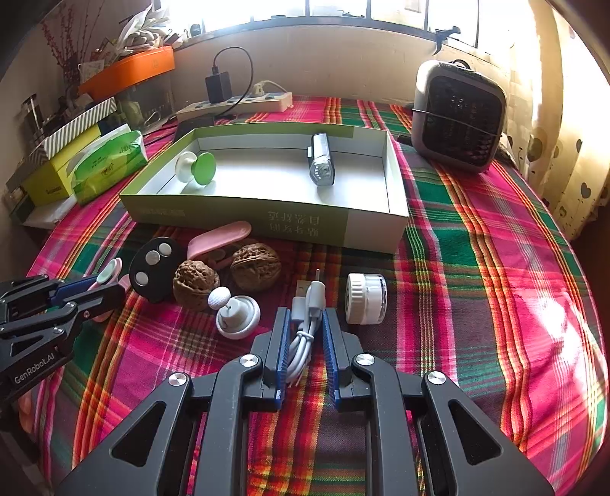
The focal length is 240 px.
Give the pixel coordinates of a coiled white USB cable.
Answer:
[305,324]

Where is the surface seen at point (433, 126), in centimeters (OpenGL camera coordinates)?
(15.2, 15.1, -21.2)

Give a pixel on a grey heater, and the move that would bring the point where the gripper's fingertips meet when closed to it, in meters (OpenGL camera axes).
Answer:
(459,114), offset (0.177, 0.197, -0.057)

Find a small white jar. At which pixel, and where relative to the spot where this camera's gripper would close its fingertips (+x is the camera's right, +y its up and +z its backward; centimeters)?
(366, 299), offset (2.9, 1.5, 2.0)

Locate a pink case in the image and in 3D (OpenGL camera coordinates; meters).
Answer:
(219, 239), at (-0.052, 0.010, -0.139)

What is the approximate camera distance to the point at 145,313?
0.428 feet

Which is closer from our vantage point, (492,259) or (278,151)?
(492,259)

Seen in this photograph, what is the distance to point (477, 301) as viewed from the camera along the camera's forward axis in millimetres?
128

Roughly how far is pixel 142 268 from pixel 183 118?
0.444 m

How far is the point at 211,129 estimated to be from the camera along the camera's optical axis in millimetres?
249

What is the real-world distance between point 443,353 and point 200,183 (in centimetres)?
24.5

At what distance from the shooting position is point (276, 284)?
14.5cm

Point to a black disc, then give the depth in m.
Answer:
(152, 263), 0.128 m

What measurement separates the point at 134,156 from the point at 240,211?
0.819ft

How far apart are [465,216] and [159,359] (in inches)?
10.52

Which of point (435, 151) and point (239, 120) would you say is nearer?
point (435, 151)

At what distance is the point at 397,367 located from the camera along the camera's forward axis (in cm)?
10.8

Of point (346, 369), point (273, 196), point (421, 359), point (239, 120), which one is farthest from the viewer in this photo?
point (239, 120)

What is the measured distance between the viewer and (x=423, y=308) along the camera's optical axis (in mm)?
129

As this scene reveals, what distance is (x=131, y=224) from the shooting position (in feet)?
0.628

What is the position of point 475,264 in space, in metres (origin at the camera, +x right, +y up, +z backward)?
(0.134, -0.007, -0.147)

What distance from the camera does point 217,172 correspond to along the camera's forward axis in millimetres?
232
